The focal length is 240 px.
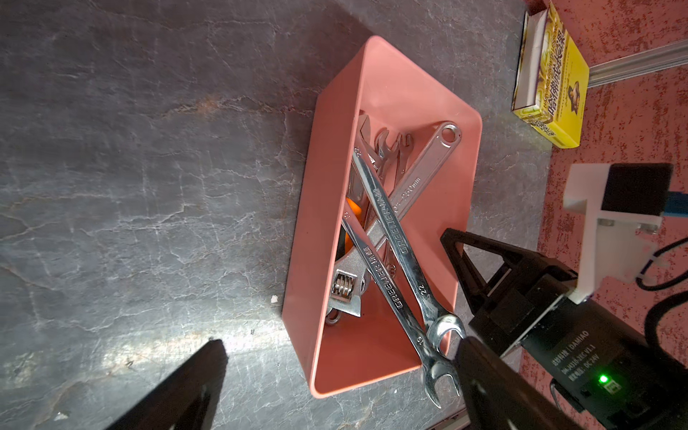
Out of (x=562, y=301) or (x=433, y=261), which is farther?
(x=433, y=261)

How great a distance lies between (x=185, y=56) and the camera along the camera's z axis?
0.576ft

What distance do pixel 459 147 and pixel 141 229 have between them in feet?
0.960

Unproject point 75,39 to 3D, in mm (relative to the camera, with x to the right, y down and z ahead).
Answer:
(-161, -98, 145)

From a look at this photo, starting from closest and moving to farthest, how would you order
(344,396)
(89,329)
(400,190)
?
1. (89,329)
2. (400,190)
3. (344,396)

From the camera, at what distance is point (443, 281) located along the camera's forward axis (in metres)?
0.253

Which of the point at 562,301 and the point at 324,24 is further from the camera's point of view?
the point at 324,24

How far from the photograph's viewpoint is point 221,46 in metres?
0.188

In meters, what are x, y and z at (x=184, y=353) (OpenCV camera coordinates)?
(-0.124, 0.104, 0.190)

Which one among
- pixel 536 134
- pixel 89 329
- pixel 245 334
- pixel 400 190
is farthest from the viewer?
pixel 536 134

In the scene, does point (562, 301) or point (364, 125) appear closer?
point (562, 301)

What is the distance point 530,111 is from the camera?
1.462 feet

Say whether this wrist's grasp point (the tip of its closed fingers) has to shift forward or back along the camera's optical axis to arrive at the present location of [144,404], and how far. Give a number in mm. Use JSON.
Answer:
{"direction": "back", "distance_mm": 31}

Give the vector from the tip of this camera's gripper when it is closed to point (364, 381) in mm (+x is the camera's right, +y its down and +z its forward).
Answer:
(18, 75, 96)

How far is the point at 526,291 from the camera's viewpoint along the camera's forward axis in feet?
0.583

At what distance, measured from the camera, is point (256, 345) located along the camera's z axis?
0.728 ft

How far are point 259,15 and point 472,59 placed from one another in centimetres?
32.9

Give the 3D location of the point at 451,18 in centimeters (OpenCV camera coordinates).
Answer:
(15.5, -25.6, 33.9)

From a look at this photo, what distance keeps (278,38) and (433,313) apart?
273 millimetres

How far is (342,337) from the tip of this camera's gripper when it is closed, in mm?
153

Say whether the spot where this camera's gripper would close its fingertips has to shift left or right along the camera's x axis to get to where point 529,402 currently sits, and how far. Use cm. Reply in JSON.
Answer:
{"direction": "right", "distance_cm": 4.9}

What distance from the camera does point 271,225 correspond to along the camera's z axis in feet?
0.720

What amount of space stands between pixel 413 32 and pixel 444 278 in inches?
10.99

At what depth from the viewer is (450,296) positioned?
0.247 metres

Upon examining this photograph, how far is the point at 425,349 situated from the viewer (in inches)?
8.92

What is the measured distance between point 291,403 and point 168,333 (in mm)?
142

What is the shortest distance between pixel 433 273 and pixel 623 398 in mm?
145
